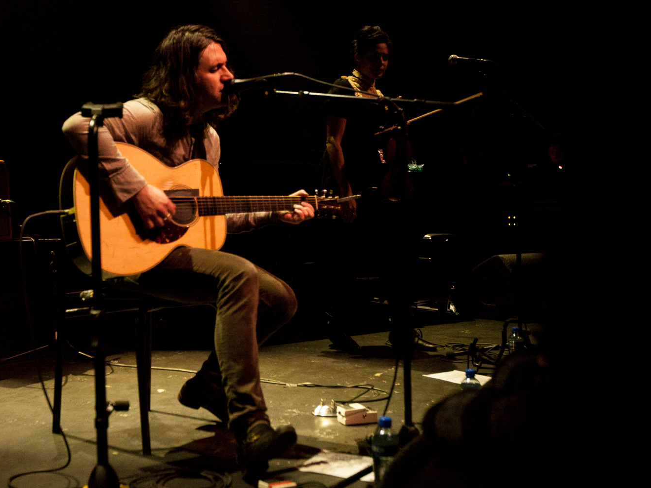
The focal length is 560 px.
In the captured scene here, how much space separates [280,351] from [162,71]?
2.32 meters

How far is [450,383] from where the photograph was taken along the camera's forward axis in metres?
3.16

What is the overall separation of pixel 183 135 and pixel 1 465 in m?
1.44

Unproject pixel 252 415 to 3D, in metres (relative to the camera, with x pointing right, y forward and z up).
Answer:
(-0.25, 1.92, -0.59)

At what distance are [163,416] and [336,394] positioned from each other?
878 mm

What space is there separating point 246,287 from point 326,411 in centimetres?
85

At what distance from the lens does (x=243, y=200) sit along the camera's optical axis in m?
2.44

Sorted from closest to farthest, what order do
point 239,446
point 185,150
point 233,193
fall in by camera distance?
point 239,446
point 185,150
point 233,193

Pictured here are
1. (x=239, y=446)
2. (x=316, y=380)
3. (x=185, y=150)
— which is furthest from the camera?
(x=316, y=380)

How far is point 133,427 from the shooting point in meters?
2.42

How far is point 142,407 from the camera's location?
2.14 metres

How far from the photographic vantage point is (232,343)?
2.00 meters

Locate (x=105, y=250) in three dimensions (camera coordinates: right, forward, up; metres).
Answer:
(-0.81, 2.06, -0.02)

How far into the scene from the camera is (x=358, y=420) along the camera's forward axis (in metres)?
2.45

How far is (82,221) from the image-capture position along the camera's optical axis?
202cm

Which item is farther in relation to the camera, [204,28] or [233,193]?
[233,193]

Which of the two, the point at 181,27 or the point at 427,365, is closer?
the point at 181,27

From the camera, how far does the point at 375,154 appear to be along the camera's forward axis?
155 inches

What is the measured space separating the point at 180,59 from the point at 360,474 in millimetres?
1826

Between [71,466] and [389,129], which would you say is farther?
[389,129]

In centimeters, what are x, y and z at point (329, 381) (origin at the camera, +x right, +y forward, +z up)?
(2, 322, -79)

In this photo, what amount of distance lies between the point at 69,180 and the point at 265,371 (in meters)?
1.83

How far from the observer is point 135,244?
212cm
